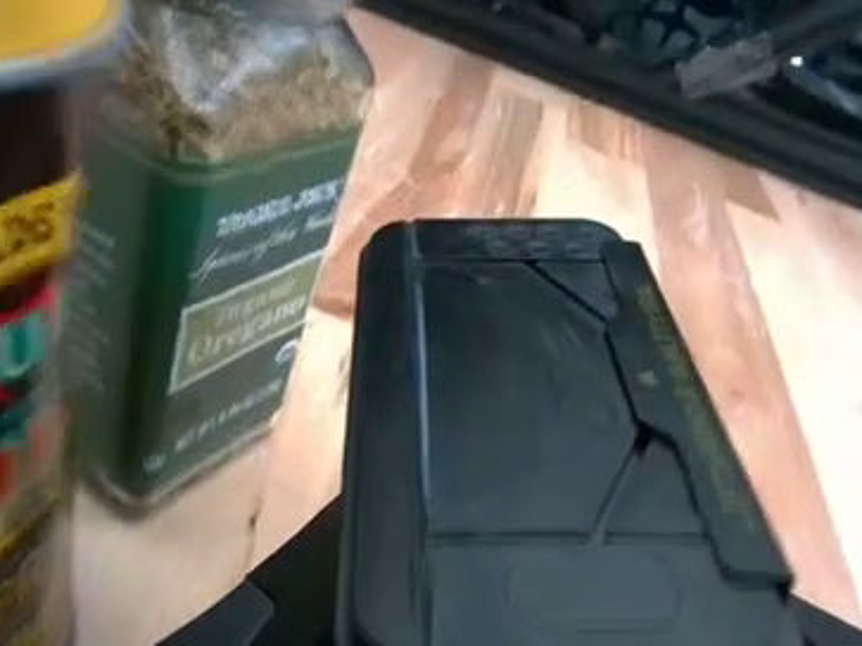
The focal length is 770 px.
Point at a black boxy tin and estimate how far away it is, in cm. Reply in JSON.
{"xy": [563, 606], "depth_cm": 5.8}
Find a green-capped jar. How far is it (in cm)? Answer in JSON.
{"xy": [231, 110], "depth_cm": 9.8}
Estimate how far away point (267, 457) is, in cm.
17.5
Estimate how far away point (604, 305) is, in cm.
8.6
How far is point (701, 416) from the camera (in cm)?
7.4
